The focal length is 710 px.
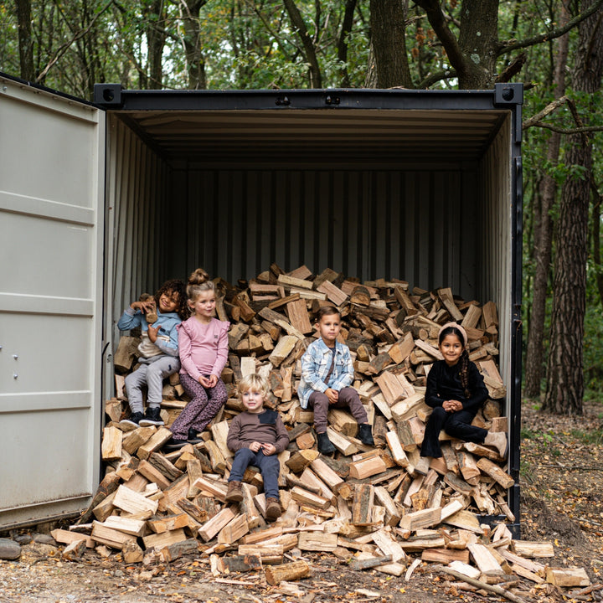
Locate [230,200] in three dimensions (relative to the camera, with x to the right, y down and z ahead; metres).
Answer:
(-0.93, -1.33, 9.30)

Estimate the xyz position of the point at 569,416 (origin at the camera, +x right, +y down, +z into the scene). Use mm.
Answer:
(4585, 1973, 12102)

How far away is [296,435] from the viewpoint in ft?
19.7

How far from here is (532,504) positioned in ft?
22.0

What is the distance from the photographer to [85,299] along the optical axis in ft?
18.8

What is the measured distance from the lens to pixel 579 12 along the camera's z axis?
14.5 meters

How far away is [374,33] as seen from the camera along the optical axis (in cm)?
933

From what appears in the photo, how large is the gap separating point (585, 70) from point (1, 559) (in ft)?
38.3

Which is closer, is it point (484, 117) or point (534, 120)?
point (484, 117)

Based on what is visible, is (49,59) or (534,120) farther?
(49,59)

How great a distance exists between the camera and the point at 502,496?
19.2 ft

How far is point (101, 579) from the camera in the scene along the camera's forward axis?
4617mm

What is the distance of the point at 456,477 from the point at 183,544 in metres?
2.31

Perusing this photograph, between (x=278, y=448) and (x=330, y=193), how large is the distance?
4389 millimetres

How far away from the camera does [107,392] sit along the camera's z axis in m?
6.17

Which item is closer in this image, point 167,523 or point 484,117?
point 167,523

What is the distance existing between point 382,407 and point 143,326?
233 centimetres

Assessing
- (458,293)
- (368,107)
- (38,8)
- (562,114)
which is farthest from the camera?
(38,8)

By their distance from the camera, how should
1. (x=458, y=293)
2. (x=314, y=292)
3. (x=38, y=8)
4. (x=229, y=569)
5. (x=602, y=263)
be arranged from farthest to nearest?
(x=602, y=263) > (x=38, y=8) > (x=458, y=293) > (x=314, y=292) > (x=229, y=569)

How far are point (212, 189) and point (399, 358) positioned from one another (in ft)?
12.5

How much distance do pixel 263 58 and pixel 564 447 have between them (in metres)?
9.45

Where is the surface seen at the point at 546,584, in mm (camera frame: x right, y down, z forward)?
(1637, 1894, 4719)

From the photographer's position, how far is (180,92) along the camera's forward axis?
5773 millimetres
